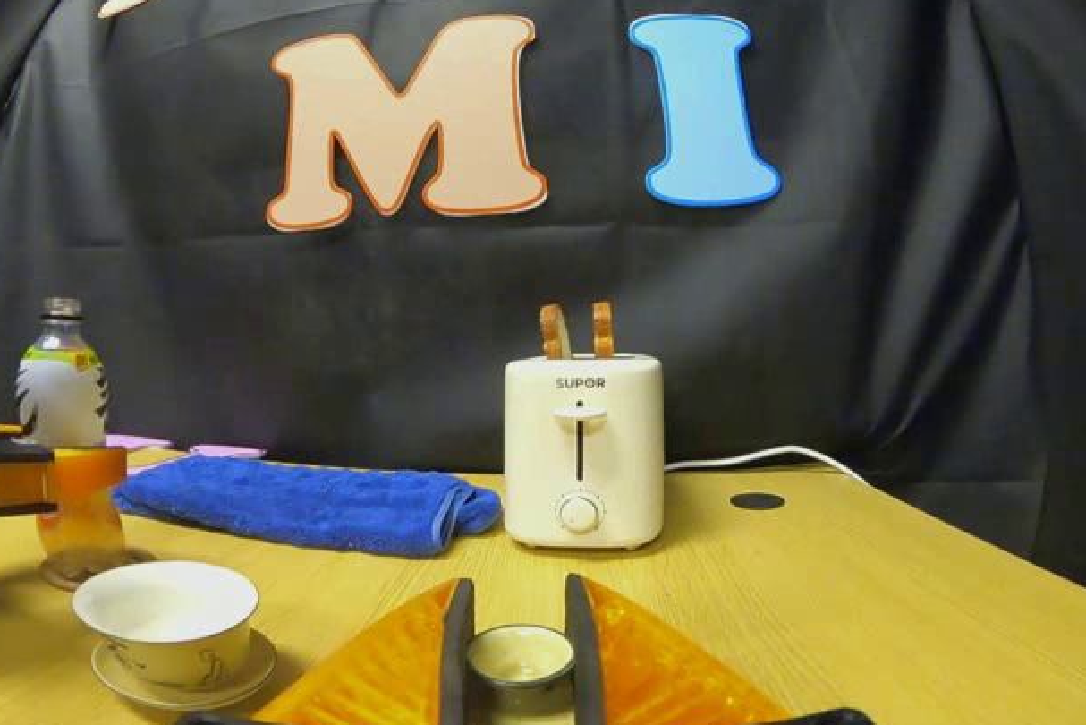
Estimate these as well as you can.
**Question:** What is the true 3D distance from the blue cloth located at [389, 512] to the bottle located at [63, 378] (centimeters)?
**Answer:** It's about 29.6 centimeters.

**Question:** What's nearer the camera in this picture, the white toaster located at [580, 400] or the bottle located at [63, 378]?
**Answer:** The bottle.

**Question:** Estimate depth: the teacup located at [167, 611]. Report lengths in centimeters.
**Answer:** About 20.5 centimeters from the camera.

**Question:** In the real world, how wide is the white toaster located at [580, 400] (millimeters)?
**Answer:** About 126 millimeters, judging by the image.

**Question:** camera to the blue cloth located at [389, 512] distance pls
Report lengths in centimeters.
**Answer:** That's 46.5 centimeters.

